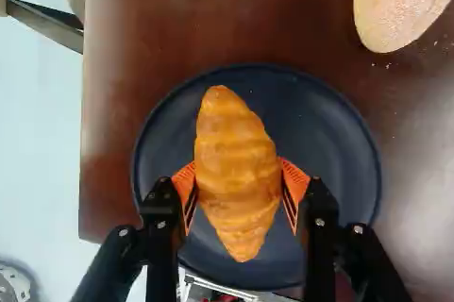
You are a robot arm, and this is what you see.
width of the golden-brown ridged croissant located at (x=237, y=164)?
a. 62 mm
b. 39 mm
a
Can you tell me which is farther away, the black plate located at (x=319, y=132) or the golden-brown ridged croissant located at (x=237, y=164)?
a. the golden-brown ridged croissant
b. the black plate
b
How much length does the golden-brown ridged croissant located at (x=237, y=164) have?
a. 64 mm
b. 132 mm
b
